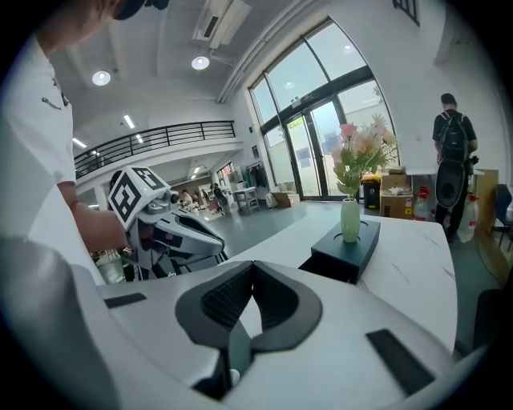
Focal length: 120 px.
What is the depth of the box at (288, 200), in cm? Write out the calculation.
Actual size ≈ 67.5 cm
Edge pixels: (276, 200), (299, 200)
Apparent size = 299 - 276 = 23 px
Depth = focal length * actual size / apparent size = 120 * 67.5 / 23 = 352.2 cm
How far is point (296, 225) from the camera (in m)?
0.652
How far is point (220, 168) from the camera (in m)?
6.230
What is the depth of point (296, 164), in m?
3.377
